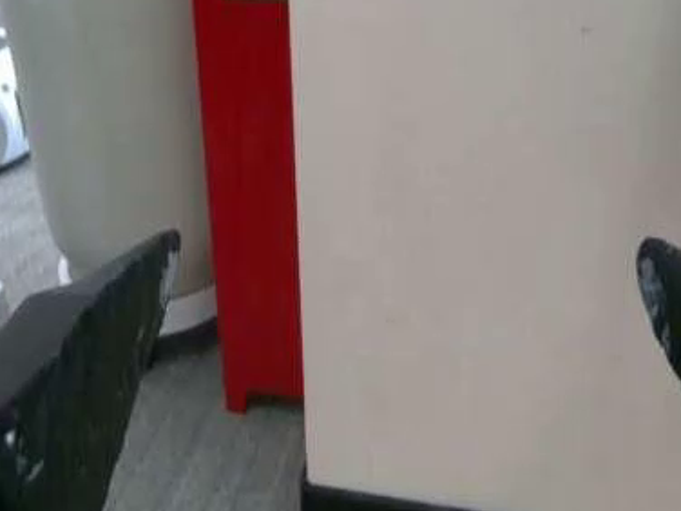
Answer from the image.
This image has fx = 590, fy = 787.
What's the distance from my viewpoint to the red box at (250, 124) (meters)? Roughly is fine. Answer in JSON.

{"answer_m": 0.76}

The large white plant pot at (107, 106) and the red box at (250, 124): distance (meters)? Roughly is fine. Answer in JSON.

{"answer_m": 0.22}

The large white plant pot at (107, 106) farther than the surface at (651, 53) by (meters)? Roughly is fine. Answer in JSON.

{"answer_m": 0.32}

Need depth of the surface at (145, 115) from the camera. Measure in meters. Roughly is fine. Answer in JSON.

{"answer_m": 0.84}

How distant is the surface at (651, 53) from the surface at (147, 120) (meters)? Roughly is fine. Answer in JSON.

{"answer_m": 0.64}

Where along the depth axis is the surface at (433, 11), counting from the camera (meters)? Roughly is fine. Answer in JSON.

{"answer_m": 0.54}

